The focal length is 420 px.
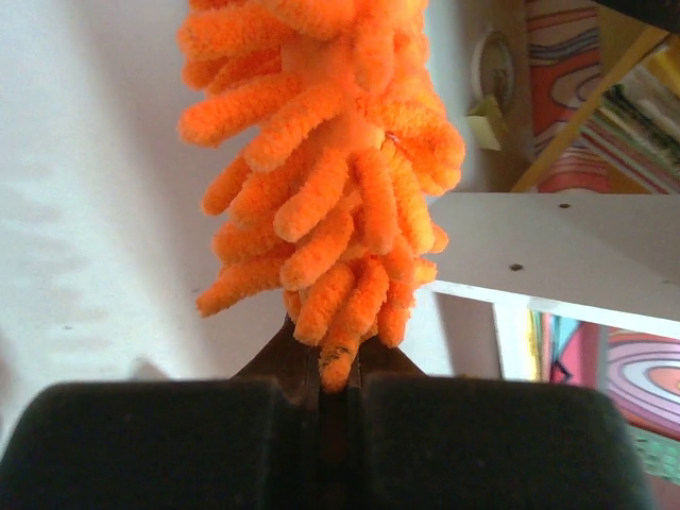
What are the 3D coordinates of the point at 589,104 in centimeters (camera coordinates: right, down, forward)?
(22.5, -13.5, 37.3)

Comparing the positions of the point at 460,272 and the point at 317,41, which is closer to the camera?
the point at 317,41

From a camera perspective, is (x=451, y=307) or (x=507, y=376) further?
(x=451, y=307)

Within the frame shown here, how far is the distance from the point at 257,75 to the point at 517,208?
30.0 centimetres

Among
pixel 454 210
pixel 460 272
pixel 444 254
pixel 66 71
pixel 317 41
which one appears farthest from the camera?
pixel 454 210

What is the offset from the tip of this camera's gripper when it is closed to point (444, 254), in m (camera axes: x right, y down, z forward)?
(0.080, -0.018, 0.164)

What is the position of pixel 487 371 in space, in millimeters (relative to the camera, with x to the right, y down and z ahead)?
(190, 151, 539)

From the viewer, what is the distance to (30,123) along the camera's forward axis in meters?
0.182

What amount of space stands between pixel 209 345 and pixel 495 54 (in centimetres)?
42.9

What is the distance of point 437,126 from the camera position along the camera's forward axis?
0.331ft

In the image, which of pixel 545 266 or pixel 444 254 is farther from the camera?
pixel 444 254

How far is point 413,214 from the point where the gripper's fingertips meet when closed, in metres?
0.058

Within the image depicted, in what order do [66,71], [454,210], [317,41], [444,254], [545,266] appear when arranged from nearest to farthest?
1. [317,41]
2. [66,71]
3. [545,266]
4. [444,254]
5. [454,210]

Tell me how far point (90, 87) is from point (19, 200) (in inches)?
2.43

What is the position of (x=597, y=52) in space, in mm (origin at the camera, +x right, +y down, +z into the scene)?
(317, -249, 508)

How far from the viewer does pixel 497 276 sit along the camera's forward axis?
0.886 feet

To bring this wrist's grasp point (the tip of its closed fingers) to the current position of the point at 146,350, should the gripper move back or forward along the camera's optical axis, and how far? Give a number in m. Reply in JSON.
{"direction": "forward", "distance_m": 0.078}

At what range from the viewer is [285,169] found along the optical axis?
0.100 m

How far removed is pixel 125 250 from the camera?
0.215 metres

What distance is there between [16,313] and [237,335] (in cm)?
11.7

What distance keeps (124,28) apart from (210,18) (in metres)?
0.149

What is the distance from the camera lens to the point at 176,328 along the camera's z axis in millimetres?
239

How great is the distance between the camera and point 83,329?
0.204m

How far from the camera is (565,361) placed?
0.323 meters

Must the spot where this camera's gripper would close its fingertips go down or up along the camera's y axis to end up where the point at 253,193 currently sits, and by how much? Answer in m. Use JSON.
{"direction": "up", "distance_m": 0.032}

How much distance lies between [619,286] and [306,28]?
0.216 metres

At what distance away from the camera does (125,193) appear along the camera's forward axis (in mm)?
212
